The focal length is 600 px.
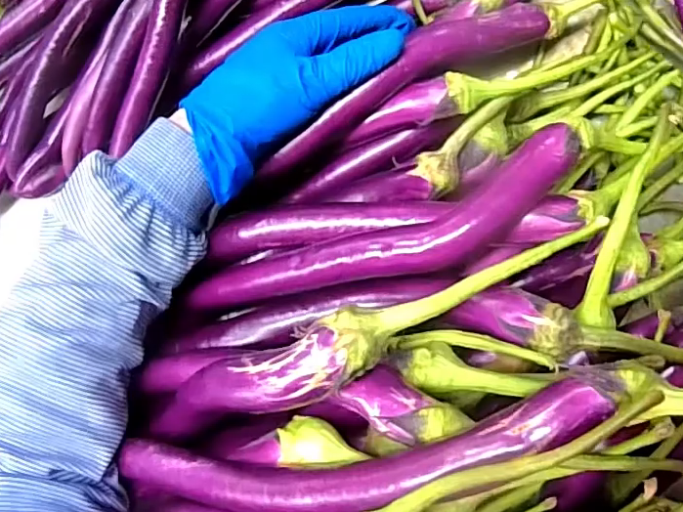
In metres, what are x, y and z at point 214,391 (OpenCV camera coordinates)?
(-0.055, 0.056, 0.243)

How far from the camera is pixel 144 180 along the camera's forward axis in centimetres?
27.5

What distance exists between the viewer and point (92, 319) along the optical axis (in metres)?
0.262

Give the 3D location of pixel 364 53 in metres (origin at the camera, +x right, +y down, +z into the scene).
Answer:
(0.009, -0.106, 0.304)

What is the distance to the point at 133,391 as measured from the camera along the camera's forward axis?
309 mm

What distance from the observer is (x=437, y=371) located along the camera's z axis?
25.1 centimetres

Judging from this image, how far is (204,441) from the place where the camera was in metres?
0.287

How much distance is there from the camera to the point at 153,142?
0.928 ft

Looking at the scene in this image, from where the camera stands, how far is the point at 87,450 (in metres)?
0.254

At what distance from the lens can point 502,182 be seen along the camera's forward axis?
0.868ft

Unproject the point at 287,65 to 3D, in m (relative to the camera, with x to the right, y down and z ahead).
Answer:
(-0.030, -0.096, 0.297)

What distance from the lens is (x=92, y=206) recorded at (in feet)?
0.882
